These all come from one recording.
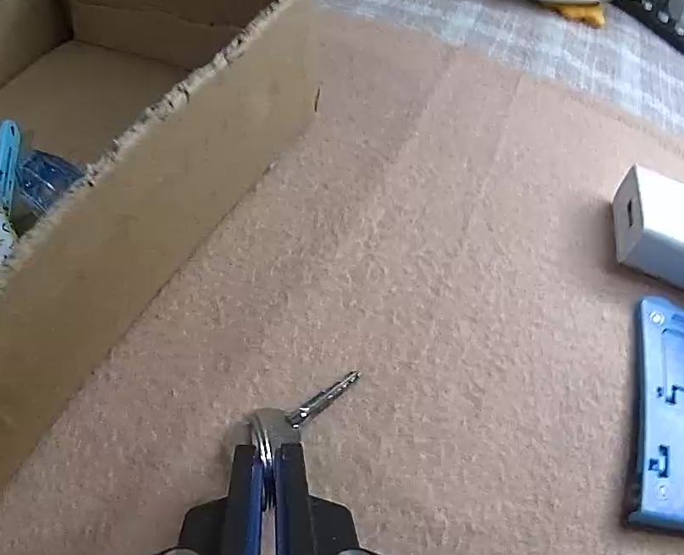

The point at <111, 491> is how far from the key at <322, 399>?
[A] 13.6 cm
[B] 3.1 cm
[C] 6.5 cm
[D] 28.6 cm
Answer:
C
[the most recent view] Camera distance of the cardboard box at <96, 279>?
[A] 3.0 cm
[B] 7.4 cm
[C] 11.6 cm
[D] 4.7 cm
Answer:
C
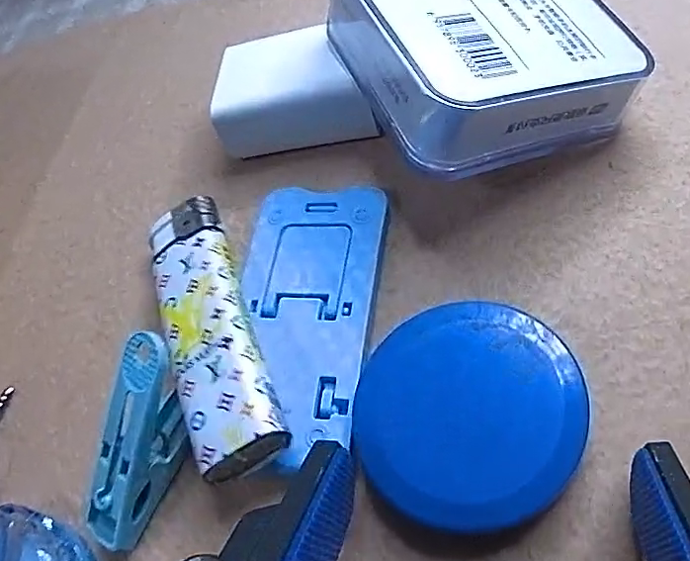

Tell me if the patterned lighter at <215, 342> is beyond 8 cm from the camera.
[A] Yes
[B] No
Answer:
A
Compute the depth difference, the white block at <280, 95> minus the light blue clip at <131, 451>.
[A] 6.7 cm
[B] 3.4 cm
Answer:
B
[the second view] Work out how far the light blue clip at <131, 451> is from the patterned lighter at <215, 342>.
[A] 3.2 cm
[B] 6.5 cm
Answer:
A
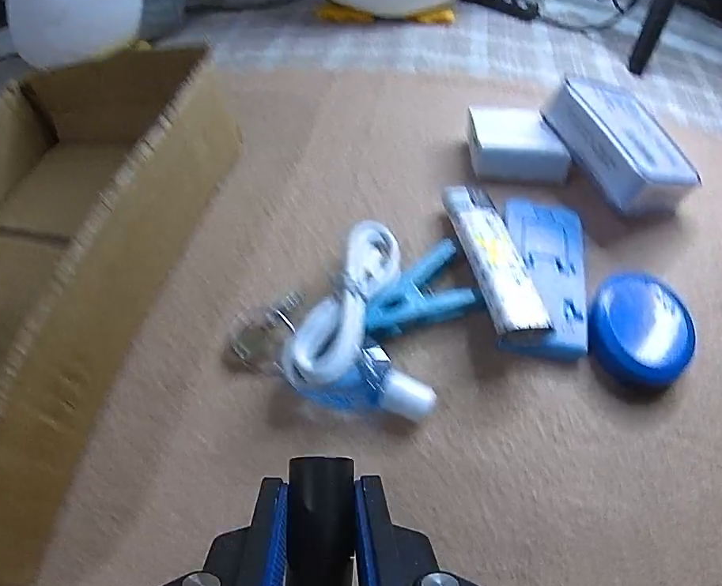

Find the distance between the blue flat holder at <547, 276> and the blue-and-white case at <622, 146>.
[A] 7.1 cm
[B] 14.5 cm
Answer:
A
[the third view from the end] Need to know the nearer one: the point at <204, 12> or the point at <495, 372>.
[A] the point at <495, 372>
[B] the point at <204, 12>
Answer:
A
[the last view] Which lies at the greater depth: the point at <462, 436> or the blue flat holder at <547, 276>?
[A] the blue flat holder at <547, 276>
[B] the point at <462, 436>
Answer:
A
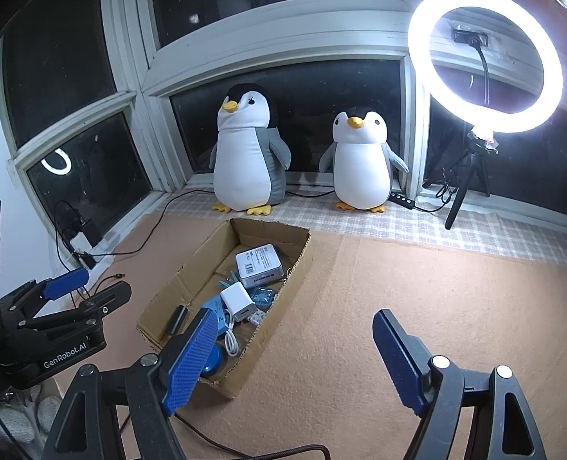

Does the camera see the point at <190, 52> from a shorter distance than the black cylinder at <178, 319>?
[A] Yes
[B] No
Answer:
B
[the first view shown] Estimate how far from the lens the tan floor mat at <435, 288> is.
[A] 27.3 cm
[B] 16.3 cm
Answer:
B
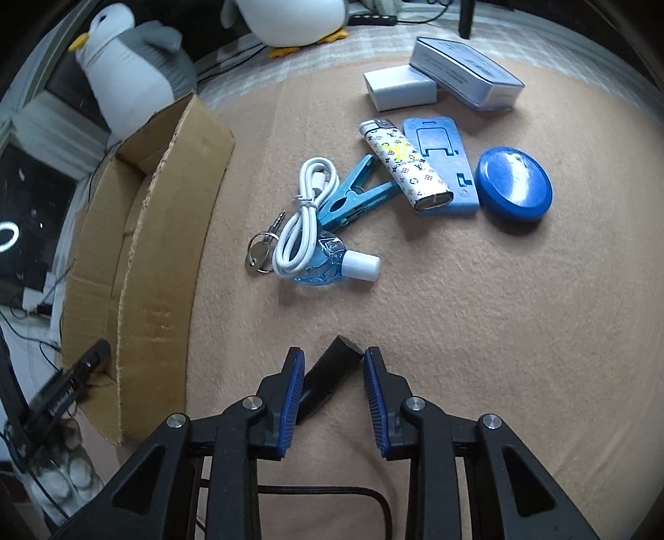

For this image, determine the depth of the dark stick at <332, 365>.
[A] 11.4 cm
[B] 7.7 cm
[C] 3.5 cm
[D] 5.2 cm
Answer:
A
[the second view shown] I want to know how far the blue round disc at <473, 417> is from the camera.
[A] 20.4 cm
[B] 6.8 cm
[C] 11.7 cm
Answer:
C
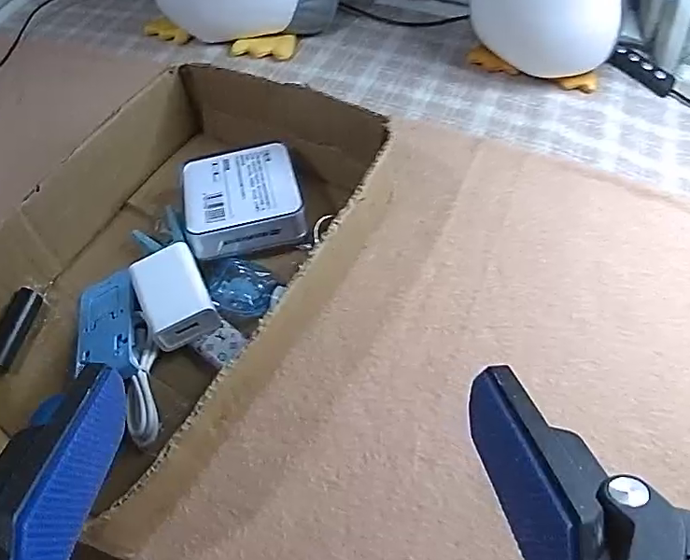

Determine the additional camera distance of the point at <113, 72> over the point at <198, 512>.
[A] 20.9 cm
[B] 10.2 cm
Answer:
A
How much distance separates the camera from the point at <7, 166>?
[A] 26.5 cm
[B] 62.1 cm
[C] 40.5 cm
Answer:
C
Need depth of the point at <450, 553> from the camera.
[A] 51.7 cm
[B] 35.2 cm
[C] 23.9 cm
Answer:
C
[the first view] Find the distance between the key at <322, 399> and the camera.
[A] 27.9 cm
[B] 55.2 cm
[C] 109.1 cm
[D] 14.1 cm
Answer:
D
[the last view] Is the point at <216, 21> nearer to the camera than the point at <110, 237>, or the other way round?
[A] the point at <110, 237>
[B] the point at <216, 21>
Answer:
A
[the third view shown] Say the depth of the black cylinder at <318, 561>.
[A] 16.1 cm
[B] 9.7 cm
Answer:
B
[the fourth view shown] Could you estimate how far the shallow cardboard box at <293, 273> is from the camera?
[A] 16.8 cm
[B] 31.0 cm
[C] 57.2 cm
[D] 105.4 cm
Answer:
B
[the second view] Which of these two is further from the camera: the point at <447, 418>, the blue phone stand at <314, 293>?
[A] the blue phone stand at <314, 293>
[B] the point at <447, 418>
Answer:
A
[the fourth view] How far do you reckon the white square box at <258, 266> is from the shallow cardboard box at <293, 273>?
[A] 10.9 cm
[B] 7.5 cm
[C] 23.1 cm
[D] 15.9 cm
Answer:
B
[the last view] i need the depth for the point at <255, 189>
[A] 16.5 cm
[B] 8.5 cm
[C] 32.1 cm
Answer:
C
